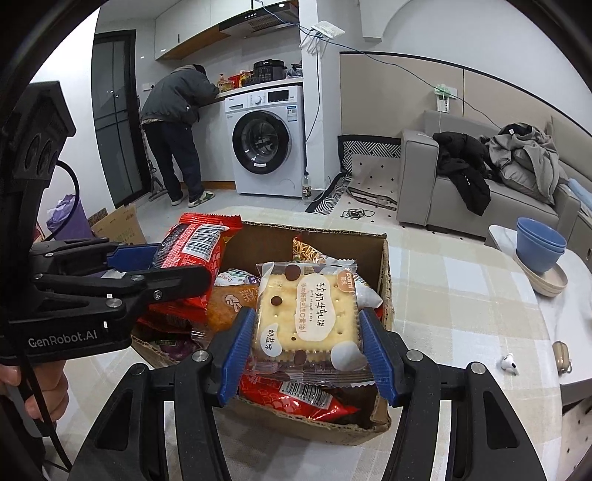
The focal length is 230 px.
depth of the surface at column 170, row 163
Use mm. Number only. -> 1713
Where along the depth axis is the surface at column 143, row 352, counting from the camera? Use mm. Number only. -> 132
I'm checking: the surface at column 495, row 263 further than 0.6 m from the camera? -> No.
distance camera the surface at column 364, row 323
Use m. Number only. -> 0.105
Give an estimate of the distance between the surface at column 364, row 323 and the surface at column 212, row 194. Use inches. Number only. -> 101.6
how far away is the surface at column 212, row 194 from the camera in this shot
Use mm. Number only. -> 2334
